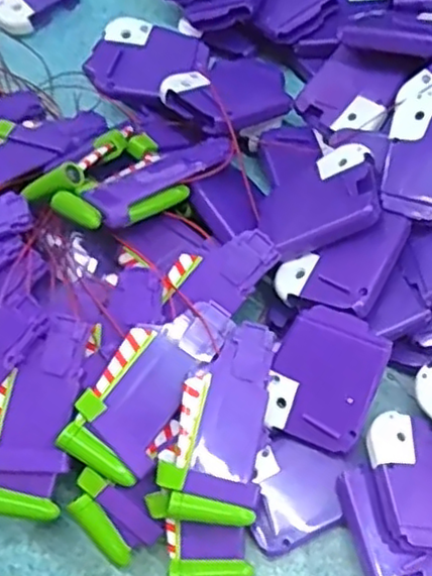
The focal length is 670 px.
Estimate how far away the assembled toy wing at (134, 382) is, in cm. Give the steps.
Edge pixels: (215, 302), (100, 475)
Real span ≈ 9.3 cm
Span in pixels = √((215 − 100)² + (475 − 302)²) = 208 px
Distance = focal length × real span / span in pixels = 670 × 9.3 / 208 = 30.0 cm
